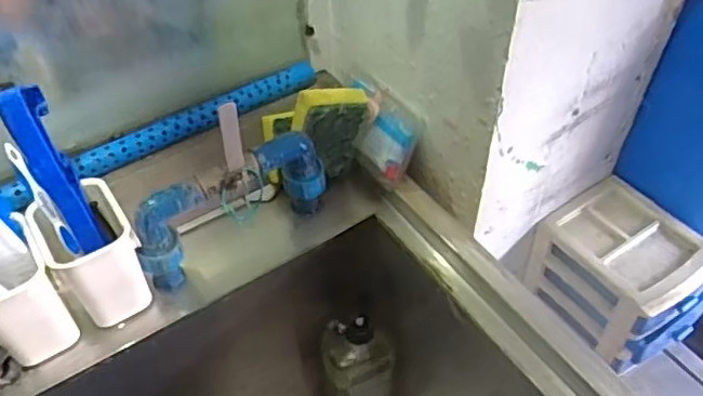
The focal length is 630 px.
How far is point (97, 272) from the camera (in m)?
0.548
